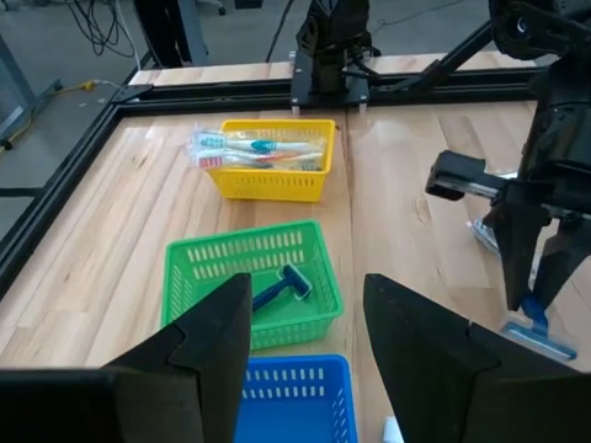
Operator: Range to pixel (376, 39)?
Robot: 2867 mm.
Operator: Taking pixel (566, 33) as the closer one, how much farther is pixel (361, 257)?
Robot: 148 mm.
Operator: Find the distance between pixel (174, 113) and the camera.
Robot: 681 mm.
